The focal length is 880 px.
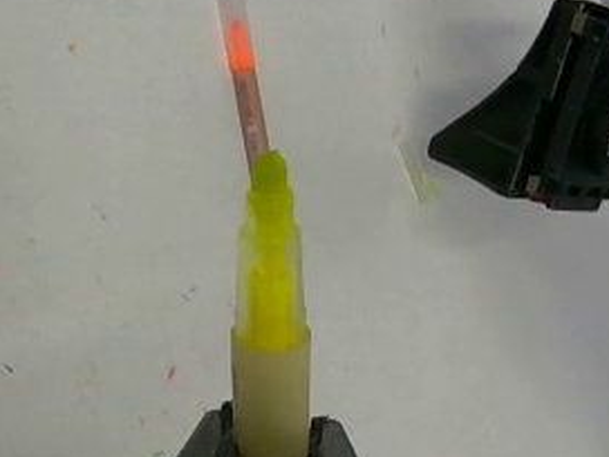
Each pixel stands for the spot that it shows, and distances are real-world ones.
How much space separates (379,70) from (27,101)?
9.08 inches

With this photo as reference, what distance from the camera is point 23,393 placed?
0.352m

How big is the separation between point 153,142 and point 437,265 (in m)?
0.209

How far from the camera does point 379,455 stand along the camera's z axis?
1.590 ft

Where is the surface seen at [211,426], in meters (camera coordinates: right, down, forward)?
(-0.014, 0.031, 0.135)

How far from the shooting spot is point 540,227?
2.077 feet

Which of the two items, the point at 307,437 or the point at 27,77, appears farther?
the point at 27,77

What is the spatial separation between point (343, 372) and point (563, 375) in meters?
0.222

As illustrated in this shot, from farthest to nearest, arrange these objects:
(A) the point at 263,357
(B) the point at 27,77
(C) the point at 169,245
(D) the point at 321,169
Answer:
(D) the point at 321,169, (C) the point at 169,245, (B) the point at 27,77, (A) the point at 263,357

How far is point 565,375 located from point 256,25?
0.336m

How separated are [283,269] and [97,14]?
0.324 metres

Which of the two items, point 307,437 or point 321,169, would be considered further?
point 321,169

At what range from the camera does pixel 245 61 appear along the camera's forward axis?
0.459m

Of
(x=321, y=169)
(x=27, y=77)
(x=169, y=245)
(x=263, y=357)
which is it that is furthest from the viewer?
(x=321, y=169)

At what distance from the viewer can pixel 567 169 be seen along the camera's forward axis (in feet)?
1.431

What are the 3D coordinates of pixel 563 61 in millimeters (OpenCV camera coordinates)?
(126, -80, 435)

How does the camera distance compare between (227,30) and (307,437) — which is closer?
(307,437)

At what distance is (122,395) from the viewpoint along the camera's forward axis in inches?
15.08

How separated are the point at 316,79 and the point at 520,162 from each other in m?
0.123

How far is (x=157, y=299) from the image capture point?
1.325 ft

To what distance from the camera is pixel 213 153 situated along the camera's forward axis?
44.2 centimetres

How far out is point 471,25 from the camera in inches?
24.05

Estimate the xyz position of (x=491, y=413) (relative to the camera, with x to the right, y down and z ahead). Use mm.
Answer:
(122, 120, 560)
